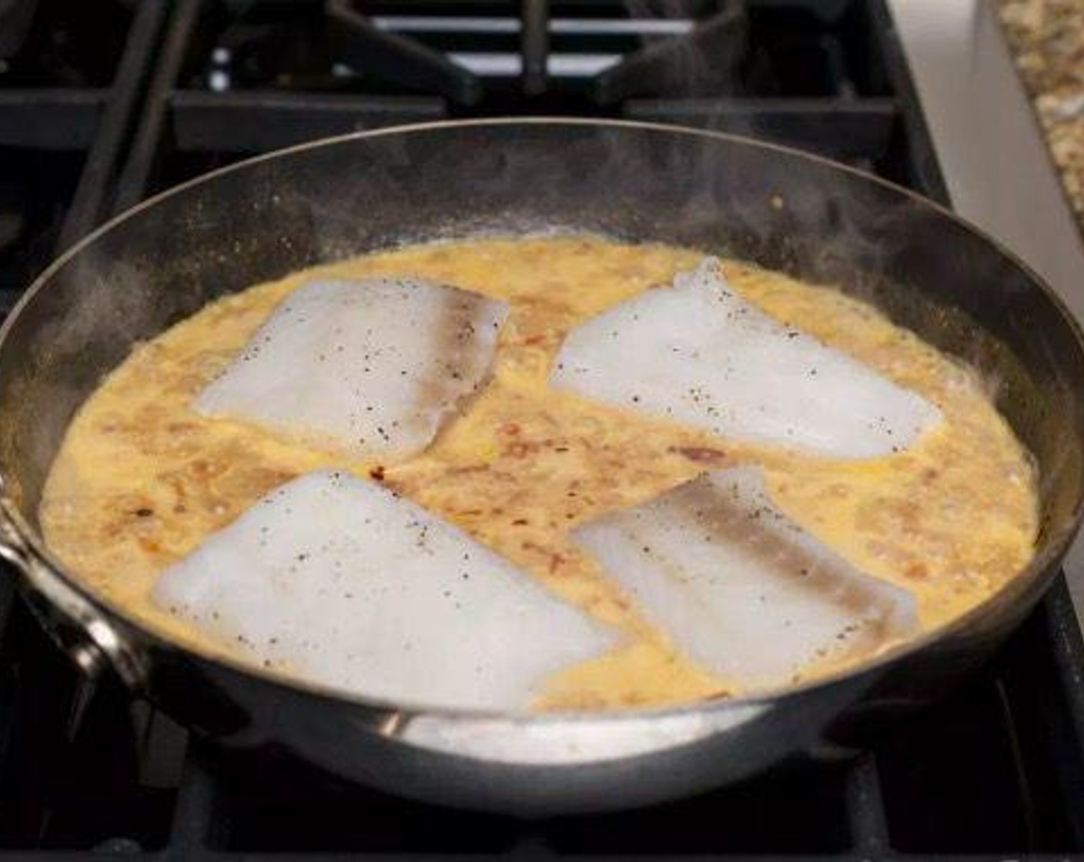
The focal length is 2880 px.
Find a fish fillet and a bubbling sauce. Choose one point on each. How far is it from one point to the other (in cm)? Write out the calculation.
Fish fillet: at (375, 599), depth ≈ 71.5 cm
Bubbling sauce: at (550, 456), depth ≈ 80.5 cm
Offset across the image ≈ 5.6 cm
Depth offset = 80.5 - 71.5 = 9.0 cm
Distance = sqrt(offset across the image^2 + depth offset^2) = sqrt(5.6^2 + 9.0^2) = 10.6 cm
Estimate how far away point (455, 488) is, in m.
0.791
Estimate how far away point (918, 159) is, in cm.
90.0
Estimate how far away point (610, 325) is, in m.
0.847
